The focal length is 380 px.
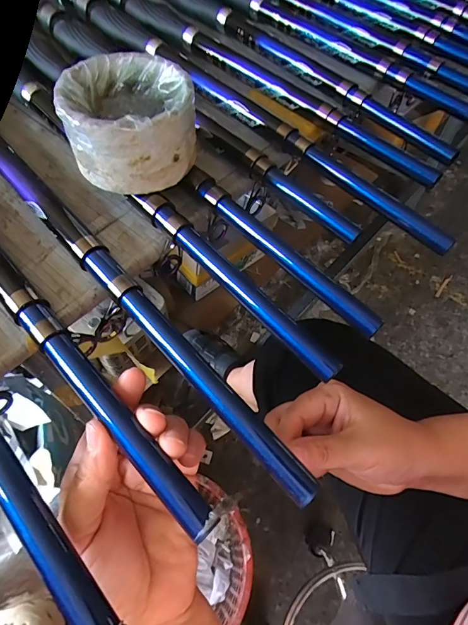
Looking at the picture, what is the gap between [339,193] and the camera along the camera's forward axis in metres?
1.26

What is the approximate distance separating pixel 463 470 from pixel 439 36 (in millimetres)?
423

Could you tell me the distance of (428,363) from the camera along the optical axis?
1.09 metres

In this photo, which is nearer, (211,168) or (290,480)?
(290,480)

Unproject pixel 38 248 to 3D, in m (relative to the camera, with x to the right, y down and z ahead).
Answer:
(-0.127, -0.042, 0.250)

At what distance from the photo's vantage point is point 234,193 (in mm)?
291

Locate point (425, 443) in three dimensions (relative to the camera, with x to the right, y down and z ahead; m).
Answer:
(0.129, 0.088, 0.259)

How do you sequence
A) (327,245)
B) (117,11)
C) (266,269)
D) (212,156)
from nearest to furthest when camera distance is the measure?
(212,156)
(117,11)
(266,269)
(327,245)

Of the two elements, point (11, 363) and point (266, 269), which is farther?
point (266, 269)

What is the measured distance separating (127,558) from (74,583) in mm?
33

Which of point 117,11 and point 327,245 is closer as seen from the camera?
point 117,11

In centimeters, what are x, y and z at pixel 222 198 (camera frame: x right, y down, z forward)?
(-0.8, -7.7, 25.8)

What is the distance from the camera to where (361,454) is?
241mm

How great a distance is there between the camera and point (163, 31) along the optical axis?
389mm

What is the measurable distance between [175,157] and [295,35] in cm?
27.9

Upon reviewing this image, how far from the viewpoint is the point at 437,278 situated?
4.162 ft

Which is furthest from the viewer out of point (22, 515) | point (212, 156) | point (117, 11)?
point (117, 11)

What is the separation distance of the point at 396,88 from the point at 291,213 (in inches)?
31.80

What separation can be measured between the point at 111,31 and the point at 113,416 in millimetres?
389

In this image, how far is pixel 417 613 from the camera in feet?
1.09

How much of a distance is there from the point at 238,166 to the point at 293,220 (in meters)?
0.92

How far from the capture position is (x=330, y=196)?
1278mm

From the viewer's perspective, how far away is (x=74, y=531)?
169 millimetres
